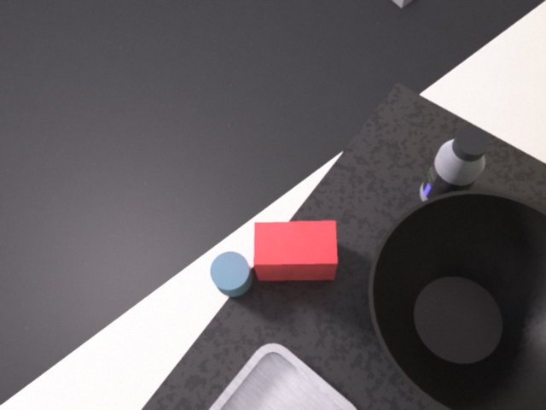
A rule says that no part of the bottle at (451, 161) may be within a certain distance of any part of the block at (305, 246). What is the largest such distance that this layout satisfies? 11.2 centimetres
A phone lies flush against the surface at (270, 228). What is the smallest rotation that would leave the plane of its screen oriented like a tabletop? 0°
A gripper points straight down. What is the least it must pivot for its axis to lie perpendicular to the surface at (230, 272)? 0°
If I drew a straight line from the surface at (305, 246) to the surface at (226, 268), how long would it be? 8.7 centimetres
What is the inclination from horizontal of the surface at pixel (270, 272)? 90°
